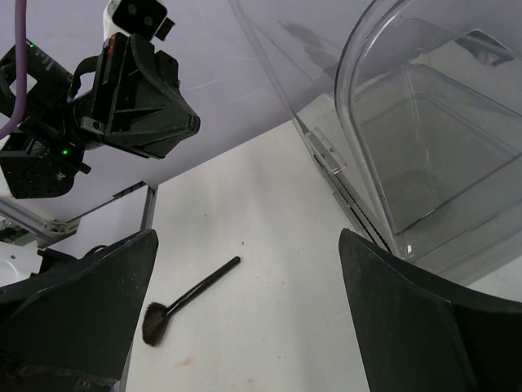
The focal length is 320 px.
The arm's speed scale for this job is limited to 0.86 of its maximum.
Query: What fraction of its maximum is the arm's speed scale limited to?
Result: The speed scale is limited to 0.86 of its maximum.
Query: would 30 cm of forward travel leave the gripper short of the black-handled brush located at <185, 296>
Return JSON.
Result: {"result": false}
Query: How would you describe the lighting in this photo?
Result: Somewhat dim and soft
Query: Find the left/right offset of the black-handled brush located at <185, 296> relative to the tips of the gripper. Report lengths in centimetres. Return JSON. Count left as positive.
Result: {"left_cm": 11.2}
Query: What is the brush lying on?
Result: A white surface
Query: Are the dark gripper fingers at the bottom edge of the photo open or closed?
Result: The gripper is open, with a wide gap between its fingers.
